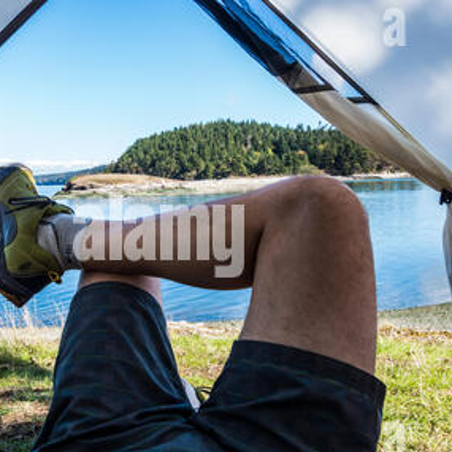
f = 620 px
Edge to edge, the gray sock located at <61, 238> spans 9.6 centimeters.
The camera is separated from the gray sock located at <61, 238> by 110.6 centimeters.
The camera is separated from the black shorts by 95.4 centimeters.
